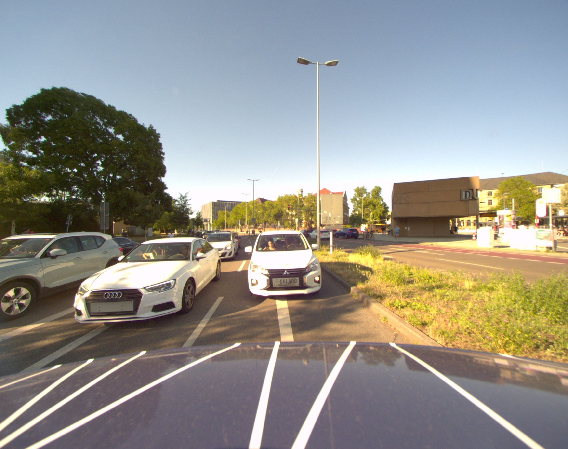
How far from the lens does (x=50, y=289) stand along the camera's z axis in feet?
15.5

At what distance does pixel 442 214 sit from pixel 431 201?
206 centimetres

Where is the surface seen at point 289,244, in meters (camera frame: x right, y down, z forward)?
(0.16, 0.61, 6.65)

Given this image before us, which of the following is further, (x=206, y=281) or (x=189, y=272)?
(x=206, y=281)

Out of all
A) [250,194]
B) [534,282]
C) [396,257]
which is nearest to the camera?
[534,282]

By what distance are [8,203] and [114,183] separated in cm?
2071

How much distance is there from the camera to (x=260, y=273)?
4.62 meters

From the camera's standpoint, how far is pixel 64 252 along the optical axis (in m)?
5.55

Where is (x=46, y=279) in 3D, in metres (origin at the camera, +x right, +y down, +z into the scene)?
(-5.13, 1.20, 4.65)

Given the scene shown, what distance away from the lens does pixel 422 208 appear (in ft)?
98.1

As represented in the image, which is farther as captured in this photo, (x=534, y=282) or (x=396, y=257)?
(x=396, y=257)

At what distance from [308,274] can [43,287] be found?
18.5 feet

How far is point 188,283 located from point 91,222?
41748mm

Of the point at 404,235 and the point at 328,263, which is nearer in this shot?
the point at 328,263

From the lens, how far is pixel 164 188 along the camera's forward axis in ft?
106

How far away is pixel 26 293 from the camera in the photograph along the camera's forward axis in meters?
4.30

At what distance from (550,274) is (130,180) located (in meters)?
34.7

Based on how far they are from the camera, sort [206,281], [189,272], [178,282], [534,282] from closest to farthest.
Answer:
[178,282]
[189,272]
[206,281]
[534,282]

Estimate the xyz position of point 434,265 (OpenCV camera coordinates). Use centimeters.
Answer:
(661, 182, 999)

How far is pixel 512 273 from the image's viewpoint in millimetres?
8179

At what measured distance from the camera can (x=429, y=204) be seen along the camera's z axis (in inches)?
1163

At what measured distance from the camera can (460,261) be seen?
10761 millimetres

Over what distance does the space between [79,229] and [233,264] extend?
3778 centimetres
